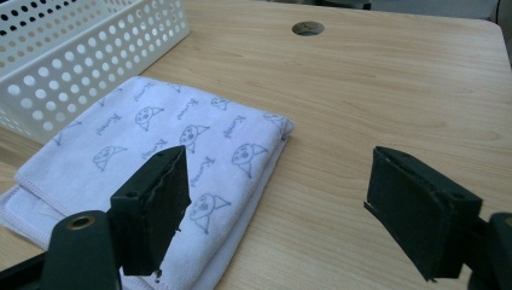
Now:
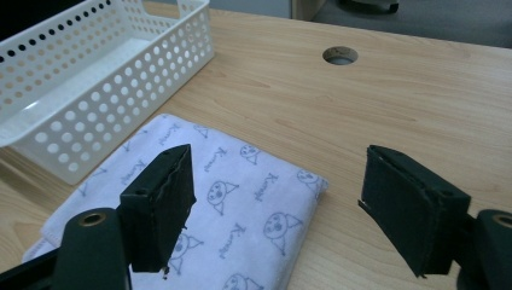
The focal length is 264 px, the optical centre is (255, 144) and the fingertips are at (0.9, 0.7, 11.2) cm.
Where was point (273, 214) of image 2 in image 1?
[240, 146]
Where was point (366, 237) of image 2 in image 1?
[328, 169]
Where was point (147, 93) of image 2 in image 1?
[123, 61]
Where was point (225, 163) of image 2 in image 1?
[196, 111]
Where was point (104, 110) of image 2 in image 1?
[79, 72]
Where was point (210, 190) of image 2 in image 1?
[183, 134]
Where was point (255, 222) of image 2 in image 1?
[224, 155]
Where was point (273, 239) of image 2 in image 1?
[240, 165]
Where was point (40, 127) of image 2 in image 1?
[11, 79]
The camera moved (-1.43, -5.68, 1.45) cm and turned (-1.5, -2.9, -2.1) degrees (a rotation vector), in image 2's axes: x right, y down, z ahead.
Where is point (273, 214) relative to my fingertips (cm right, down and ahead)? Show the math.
Same point in image 1: (240, 146)
Lens distortion: small
Without the rotation = (240, 146) rotated by (1.5, 2.9, 2.1) degrees = (253, 139)
Shift in y = 139 − 214 = -75 px
Pixels from centre = 139 − 144 = -5 px
Depth = (focal length × move down − pixels from centre × move ahead) ÷ shift = (264 × (-5.68) − (-5) × 1.45) ÷ (-75) = (-1499.52 − (-7.25)) ÷ (-75) = -1492.27 ÷ (-75) = 19.9 cm
Right of the camera = (x − centre x) × depth ÷ focal length = (273 − 255) × 19.9 ÷ 264 = 1.4 cm
Down from the camera = (y − centre y) × depth ÷ focal length = (214 − 144) × 19.9 ÷ 264 = 5.3 cm
From the fingertips = (right, down, depth) − fingertips = (1.4, 5.3, 19.9) − (0.9, 0.7, 11.2) = (0.5, 4.6, 8.7) cm
Between the fingers? no
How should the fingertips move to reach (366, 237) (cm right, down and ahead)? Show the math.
Same point in image 1: (328, 169)
Lens distortion: small
Without the rotation = (328, 169) rotated by (1.5, 2.9, 2.1) degrees = (342, 165)
Shift in y = 165 − 237 = -72 px
Pixels from centre = 165 − 144 = 21 px
Depth = (focal length × move down − pixels from centre × move ahead) ÷ shift = (264 × (-5.68) − 21 × 1.45) ÷ (-72) = (-1499.52 − 30.45) ÷ (-72) = -1529.97 ÷ (-72) = 21.2 cm
Right of the camera = (x − centre x) × depth ÷ focal length = (366 − 255) × 21.2 ÷ 264 = 8.9 cm
Down from the camera = (y − centre y) × depth ÷ focal length = (237 − 144) × 21.2 ÷ 264 = 7.5 cm
From the fingertips = (right, down, depth) − fingertips = (8.9, 7.5, 21.2) − (0.9, 0.7, 11.2) = (8.0, 6.8, 10.0) cm
Between the fingers? no
